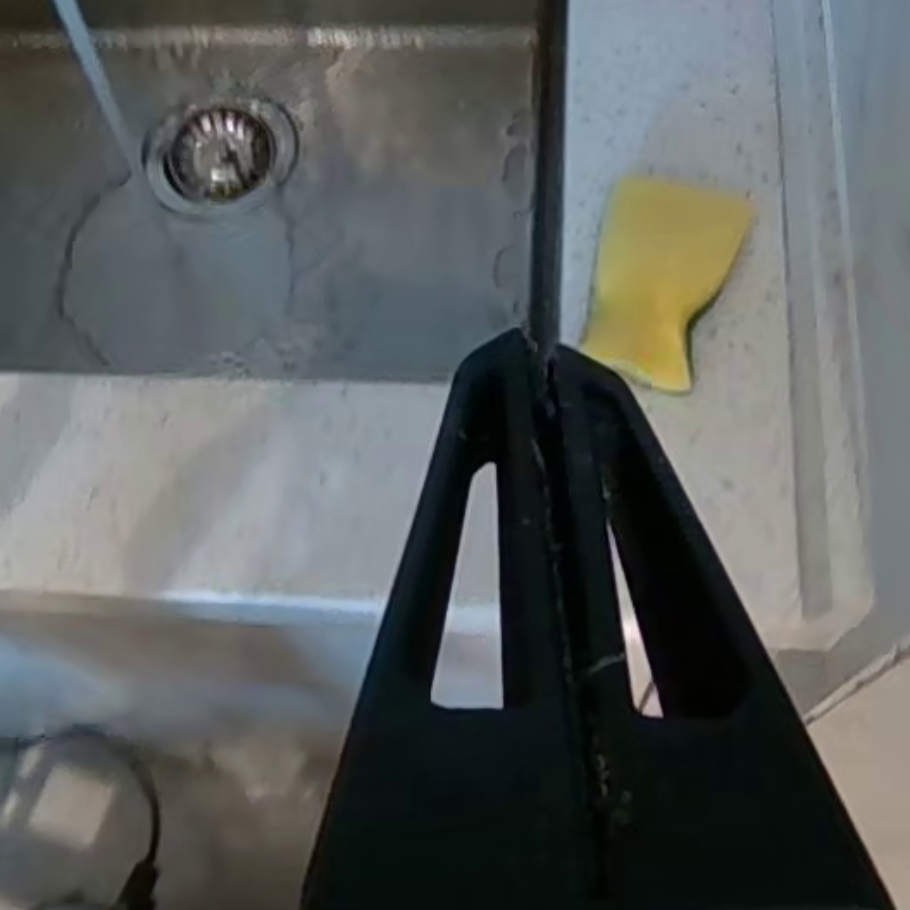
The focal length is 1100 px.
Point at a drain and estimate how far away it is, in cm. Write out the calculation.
Location: (219, 147)
Edge pixels: (143, 162), (296, 146)
Span in the image = √((296 - 143)² + (162 - 146)²) = 154 px
True span ≈ 11.5 cm
Distance = focal length × true span / span in the image = 1100 × 11.5 / 154 = 82.1 cm
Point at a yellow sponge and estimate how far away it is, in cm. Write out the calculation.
Location: (673, 233)
Edge pixels: (598, 257), (712, 297)
Span in the image = √((712 - 598)² + (297 - 257)²) = 121 px
True span ≈ 5.3 cm
Distance = focal length × true span / span in the image = 1100 × 5.3 / 121 = 48.2 cm
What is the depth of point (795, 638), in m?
0.42
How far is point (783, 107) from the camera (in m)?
0.52
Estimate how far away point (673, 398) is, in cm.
47.4
